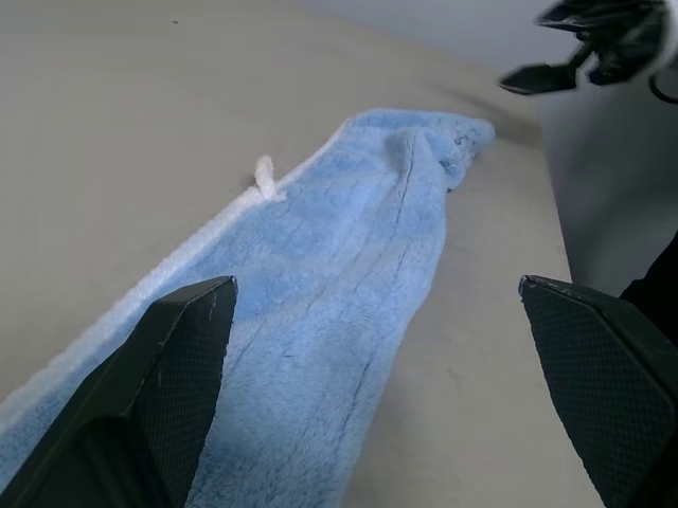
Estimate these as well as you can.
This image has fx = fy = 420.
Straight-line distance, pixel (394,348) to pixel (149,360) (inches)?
5.0 inches
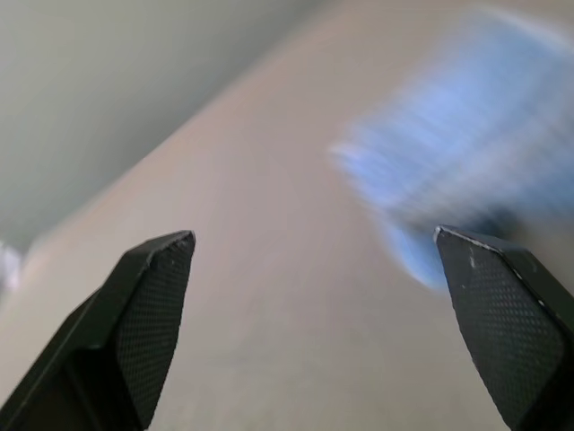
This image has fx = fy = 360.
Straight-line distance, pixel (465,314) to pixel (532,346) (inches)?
0.9 inches
